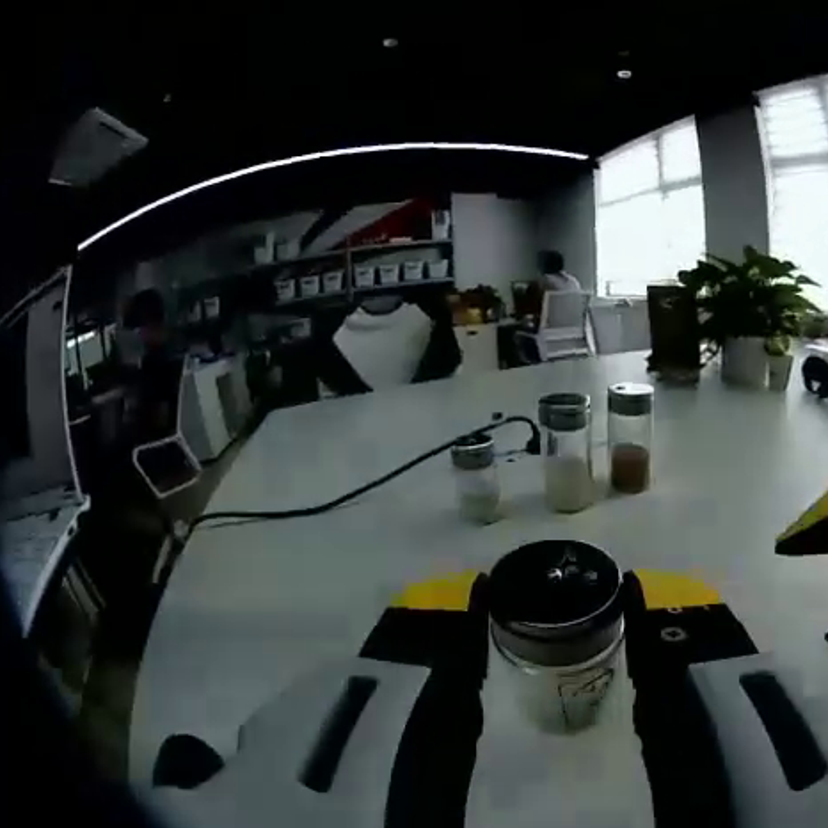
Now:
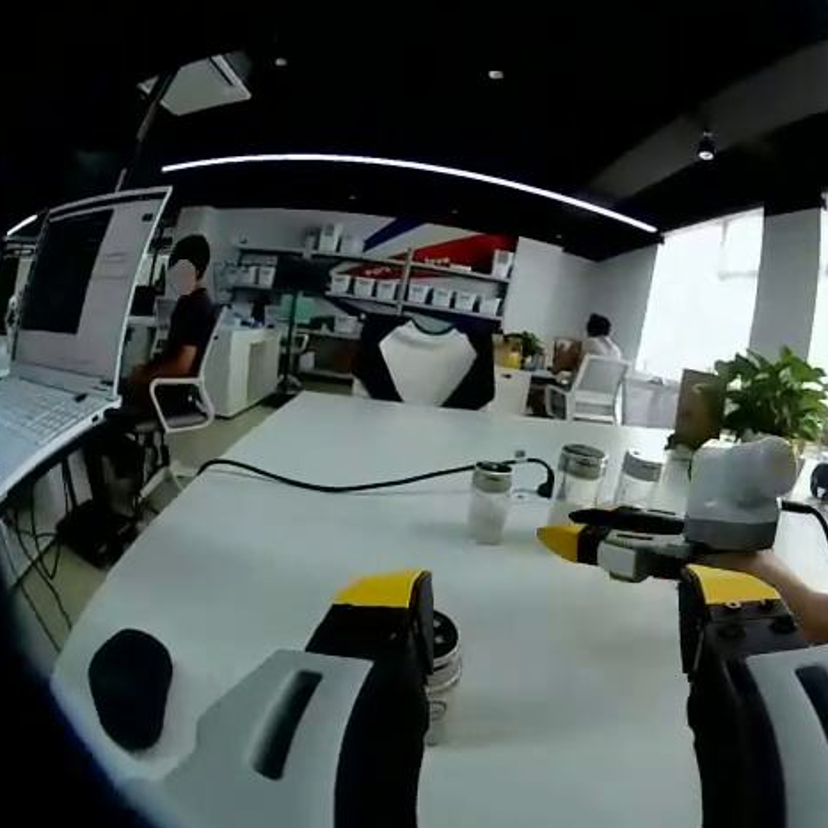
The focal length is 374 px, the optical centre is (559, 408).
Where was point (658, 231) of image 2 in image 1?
[590, 158]
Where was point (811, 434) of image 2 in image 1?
[792, 329]
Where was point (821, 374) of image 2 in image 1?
[791, 266]
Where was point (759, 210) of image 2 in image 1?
[690, 118]
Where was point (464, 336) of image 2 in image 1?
[416, 307]
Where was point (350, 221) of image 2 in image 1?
[280, 226]
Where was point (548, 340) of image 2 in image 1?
[504, 287]
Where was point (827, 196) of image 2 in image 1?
[758, 93]
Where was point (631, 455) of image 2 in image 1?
[614, 392]
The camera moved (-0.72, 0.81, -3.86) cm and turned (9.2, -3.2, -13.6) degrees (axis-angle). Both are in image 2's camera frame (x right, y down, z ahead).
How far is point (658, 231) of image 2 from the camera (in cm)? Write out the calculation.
Match in image 1: (590, 158)
Lens distortion: too large to triangulate
Estimated depth ≈ 404.5 cm
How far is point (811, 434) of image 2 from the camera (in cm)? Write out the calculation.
Match in image 1: (792, 329)
Lens distortion: too large to triangulate
Estimated depth ≈ 84.0 cm
